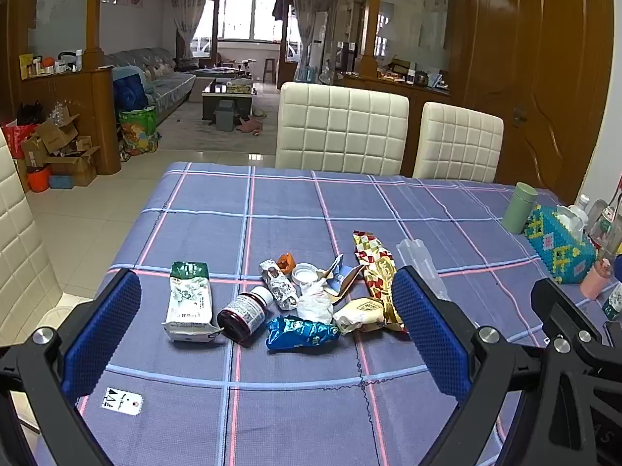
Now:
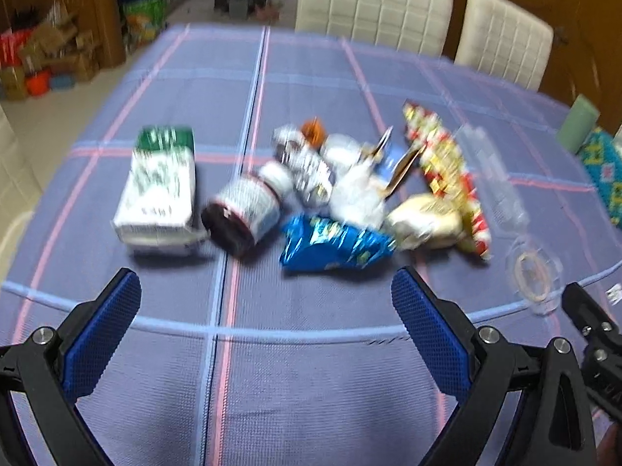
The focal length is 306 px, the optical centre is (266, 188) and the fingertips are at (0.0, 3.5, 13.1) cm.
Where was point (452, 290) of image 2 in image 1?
[383, 357]
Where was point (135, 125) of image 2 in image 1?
[161, 254]
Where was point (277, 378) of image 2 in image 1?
[268, 409]
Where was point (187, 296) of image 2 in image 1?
[209, 365]
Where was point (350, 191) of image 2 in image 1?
[309, 301]
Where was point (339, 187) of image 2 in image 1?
[302, 299]
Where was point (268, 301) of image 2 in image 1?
[260, 367]
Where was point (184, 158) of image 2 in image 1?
[204, 283]
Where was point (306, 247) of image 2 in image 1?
[281, 335]
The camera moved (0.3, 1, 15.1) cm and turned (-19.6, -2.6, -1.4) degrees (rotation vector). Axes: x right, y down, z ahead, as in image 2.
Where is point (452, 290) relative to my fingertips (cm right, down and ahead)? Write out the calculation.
Match in image 1: (383, 357)
Lens distortion: too large to triangulate
Estimated depth ~ 21.0 cm
Right of the camera ~ 15.6 cm
Down from the camera ~ 8.5 cm
Offset = (right, down, depth) - fingertips = (15.6, 8.5, 21.0) - (0.0, 3.5, 13.1) = (15.6, 5.0, 7.9) cm
Is that point where the fingertips would close? no
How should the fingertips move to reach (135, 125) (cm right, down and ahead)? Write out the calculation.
Match in image 1: (161, 254)
Lens distortion: too large to triangulate
Estimated depth ~ 32.3 cm
Right of the camera ~ -15.0 cm
Down from the camera ~ -7.3 cm
Offset = (right, down, depth) - fingertips = (-15.0, -7.3, 32.3) - (0.0, 3.5, 13.1) = (-15.0, -10.8, 19.2) cm
Is that point where the fingertips would close? no
